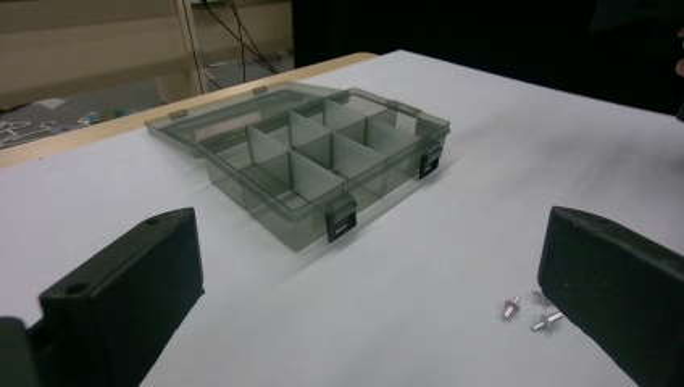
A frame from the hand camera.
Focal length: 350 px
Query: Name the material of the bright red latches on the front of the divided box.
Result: The latches are black, not red, and look like plastic.
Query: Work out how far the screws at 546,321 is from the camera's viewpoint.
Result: Somewhere near 21.2 cm.
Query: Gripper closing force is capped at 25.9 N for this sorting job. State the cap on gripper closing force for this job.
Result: 25.9 N
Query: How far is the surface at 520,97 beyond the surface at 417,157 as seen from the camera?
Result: It's 20.2 cm deeper.
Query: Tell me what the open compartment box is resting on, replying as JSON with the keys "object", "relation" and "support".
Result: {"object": "open compartment box", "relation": "on", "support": "white tabletop"}
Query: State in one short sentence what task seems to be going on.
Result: The gripper seems to be set up to put small metal parts into a divided box.
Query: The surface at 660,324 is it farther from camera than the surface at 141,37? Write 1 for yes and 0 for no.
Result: 0
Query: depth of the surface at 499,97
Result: 51.0 cm from the camera.
